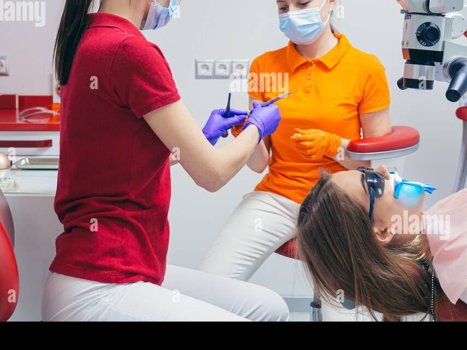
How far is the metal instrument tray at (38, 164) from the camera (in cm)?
155.6
